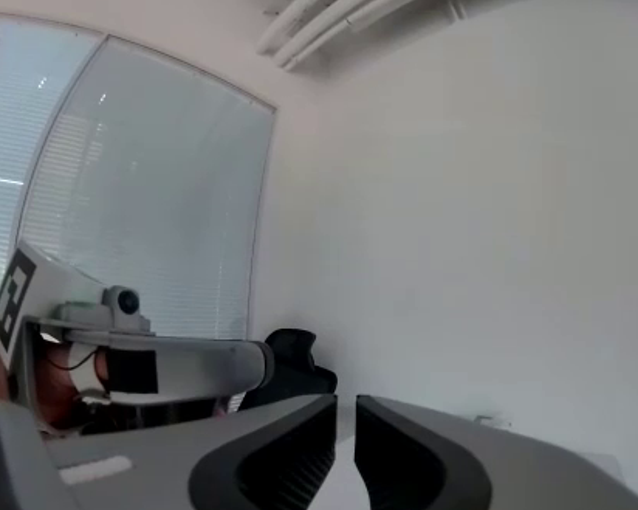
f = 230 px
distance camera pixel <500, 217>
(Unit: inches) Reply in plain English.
It's roughly 26.8 inches from the lens.
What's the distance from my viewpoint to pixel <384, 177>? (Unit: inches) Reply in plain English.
43.7 inches.
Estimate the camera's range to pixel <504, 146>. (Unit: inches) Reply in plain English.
Around 27.2 inches.
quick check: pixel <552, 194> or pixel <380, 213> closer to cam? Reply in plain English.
Going with pixel <552, 194>.
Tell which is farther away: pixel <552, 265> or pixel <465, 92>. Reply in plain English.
Pixel <465, 92> is farther.
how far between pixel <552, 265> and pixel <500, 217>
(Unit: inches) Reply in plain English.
Best guess: 9.5 inches.
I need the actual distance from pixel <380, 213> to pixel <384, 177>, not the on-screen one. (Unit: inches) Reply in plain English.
My estimate is 7.3 inches.
